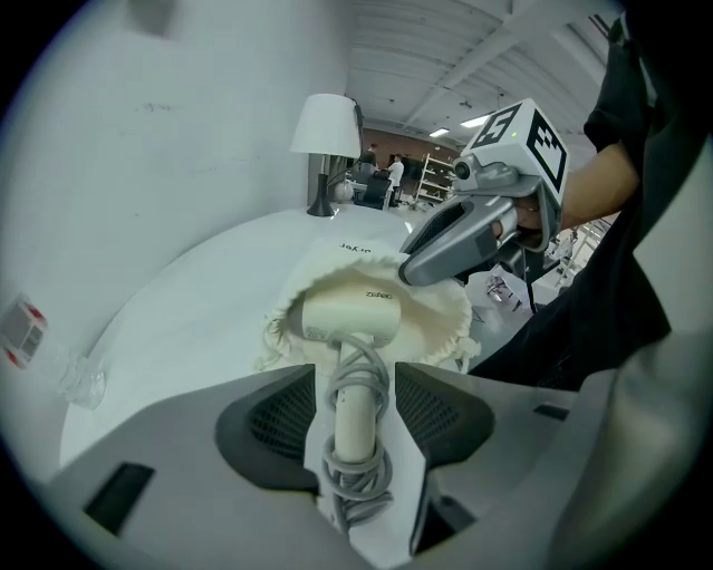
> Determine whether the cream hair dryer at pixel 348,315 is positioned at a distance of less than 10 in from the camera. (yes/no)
Yes.
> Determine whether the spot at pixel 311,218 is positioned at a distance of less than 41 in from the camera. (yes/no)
Yes.
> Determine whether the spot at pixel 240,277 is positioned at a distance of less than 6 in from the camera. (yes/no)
No.
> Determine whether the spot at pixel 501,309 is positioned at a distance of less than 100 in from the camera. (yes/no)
Yes.
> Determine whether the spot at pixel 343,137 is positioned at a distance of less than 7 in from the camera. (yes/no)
No.
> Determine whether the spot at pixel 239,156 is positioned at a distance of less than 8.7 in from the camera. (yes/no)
No.
